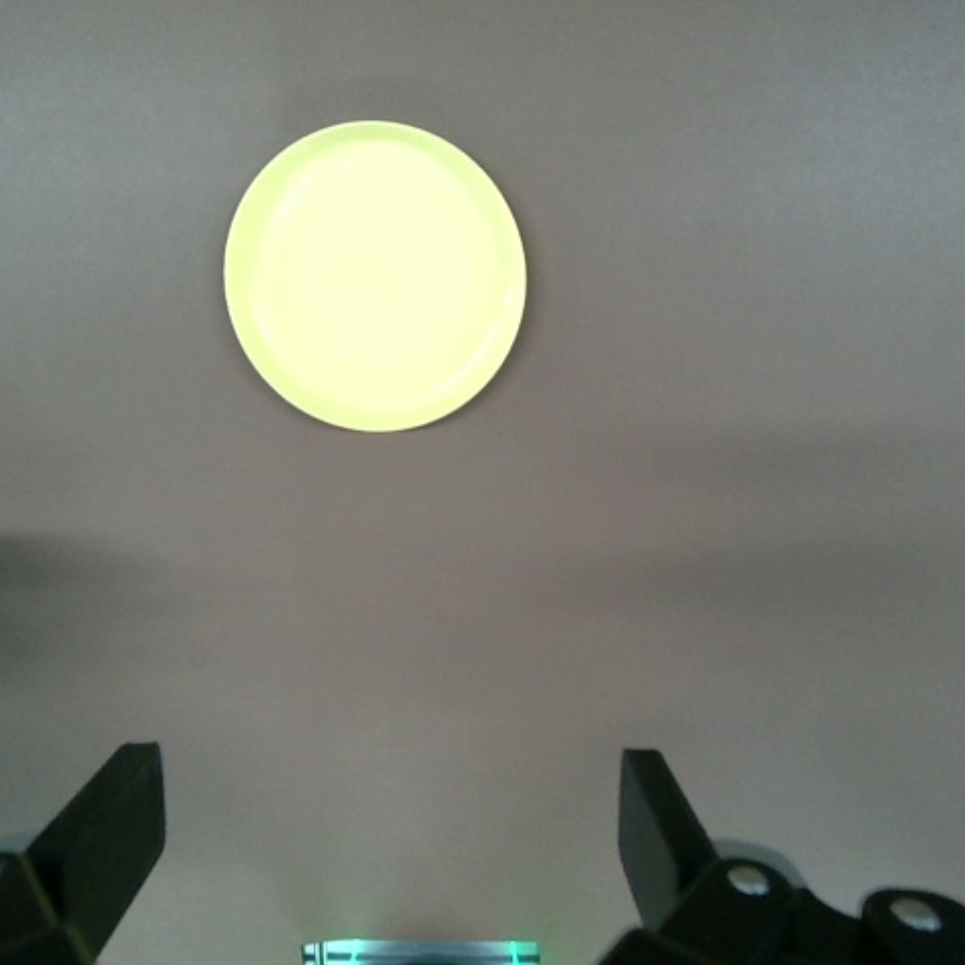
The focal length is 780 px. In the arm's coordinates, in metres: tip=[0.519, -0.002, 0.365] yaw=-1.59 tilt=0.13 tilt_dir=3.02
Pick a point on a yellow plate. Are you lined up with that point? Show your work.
Yellow plate: at (374, 274)
Going straight down, the gripper lands at: (437, 440)
Gap right in the picture ≈ -0.037 m
Gap up in the picture ≈ 0.107 m
Picture right, in the arm's axes = (cos(yaw), sin(yaw)) = (cos(-1.59), sin(-1.59)) = (-0.019, -1.000)
Picture up, in the arm's axes = (-sin(yaw), cos(yaw)) = (1.000, -0.019)
Move = gap right × picture right + gap up × picture up = -0.037 × (-0.019, -1.000) + 0.107 × (1.000, -0.019) = (0.108, 0.035) m
New position = tip + move = (0.519, -0.002) + (0.108, 0.035) = (0.627, 0.033) m
Distance to move = √(0.108² + 0.035²) = 0.114 m
Lined up (within 0.02 m)? 0.114 ≥ 0.02, so no
